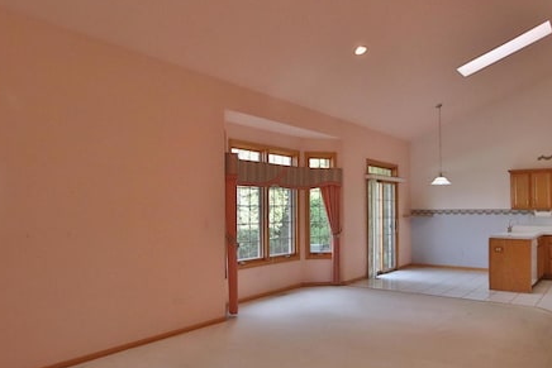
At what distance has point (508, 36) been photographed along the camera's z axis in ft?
17.9

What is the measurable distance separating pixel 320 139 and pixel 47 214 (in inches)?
172

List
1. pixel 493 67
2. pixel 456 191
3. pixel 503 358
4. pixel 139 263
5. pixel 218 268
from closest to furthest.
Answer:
pixel 503 358, pixel 139 263, pixel 218 268, pixel 493 67, pixel 456 191

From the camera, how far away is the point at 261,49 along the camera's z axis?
469 cm

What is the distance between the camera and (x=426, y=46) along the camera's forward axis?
5.31m

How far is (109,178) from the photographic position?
408 cm

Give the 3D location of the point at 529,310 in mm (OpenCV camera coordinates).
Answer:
(3195, 1593, 5197)

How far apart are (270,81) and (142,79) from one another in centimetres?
162

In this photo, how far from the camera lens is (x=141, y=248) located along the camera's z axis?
4.30 m

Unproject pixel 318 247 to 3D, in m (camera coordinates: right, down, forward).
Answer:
(0.71, 1.05, 7.16)

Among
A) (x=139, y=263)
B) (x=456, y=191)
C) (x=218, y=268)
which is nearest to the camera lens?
(x=139, y=263)

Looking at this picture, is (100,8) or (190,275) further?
(190,275)

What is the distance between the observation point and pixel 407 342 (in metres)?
4.08

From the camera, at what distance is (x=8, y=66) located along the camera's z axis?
3.52 meters

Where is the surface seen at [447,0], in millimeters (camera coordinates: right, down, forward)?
(1768, -1886, 4387)

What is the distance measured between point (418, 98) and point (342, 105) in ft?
4.71

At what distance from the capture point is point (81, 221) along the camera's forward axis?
3885 millimetres

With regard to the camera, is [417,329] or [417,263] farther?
[417,263]

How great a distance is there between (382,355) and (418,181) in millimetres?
6089

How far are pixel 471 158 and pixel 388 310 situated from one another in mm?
4624

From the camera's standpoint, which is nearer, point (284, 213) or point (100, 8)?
point (100, 8)

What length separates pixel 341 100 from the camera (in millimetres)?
6384

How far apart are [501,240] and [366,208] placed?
2260 mm
